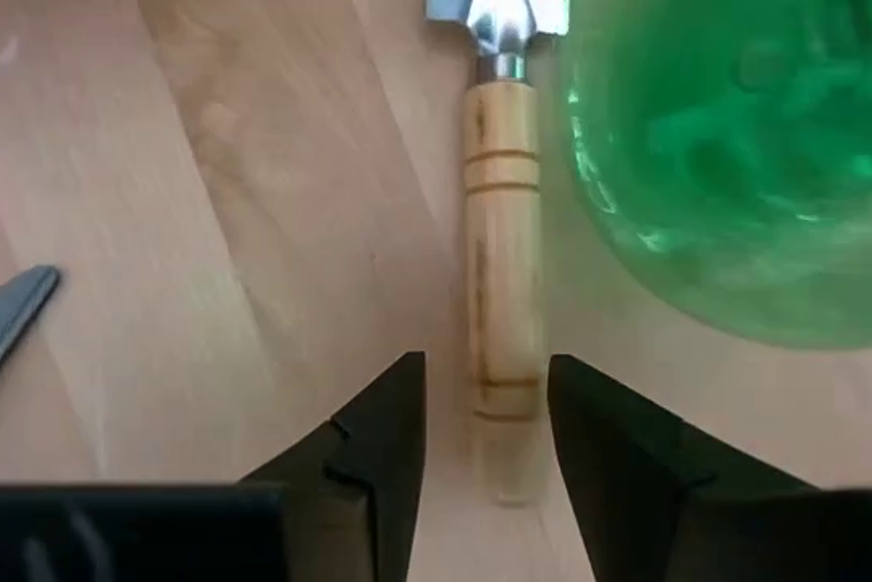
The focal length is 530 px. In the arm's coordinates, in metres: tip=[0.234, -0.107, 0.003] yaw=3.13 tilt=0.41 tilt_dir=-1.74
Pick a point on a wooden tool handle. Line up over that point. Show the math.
Wooden tool handle: at (506, 291)
Where the gripper would land: (492, 374)
Offset right in the image: about 0.003 m
Offset up in the image: about 0.018 m
Image right, in the arm's axes = (cos(yaw), sin(yaw)) = (cos(3.13), sin(3.13)) = (-1.000, 0.012)
Image up, in the arm's axes = (-sin(yaw), cos(yaw)) = (-0.012, -1.000)
Move = offset right * image right + offset up * image up = 0.003 * (-1.000, 0.012) + 0.018 * (-0.012, -1.000) = (-0.003, -0.018) m
New position = tip + move = (0.234, -0.107) + (-0.003, -0.018) = (0.231, -0.125) m
Length of the move = sqrt((-0.003)^2 + (-0.018)^2) = 0.018 m
Lined up before moving (within 0.02 m)? 0.018 < 0.02, so yes
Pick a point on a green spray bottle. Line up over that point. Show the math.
Green spray bottle: at (738, 146)
Where the gripper would land: (492, 374)
Offset right in the image: about 0.060 m
Offset up in the image: about 0.053 m
Image right, in the arm's axes = (cos(yaw), sin(yaw)) = (cos(3.13), sin(3.13)) = (-1.000, 0.012)
Image up, in the arm's axes = (-sin(yaw), cos(yaw)) = (-0.012, -1.000)
Move = offset right * image right + offset up * image up = 0.060 * (-1.000, 0.012) + 0.053 * (-0.012, -1.000) = (-0.061, -0.052) m
New position = tip + move = (0.234, -0.107) + (-0.061, -0.052) = (0.173, -0.159) m
Length of the move = sqrt((-0.061)^2 + (-0.052)^2) = 0.080 m
Lined up before moving (within 0.02 m)? 0.080 >= 0.02, so no
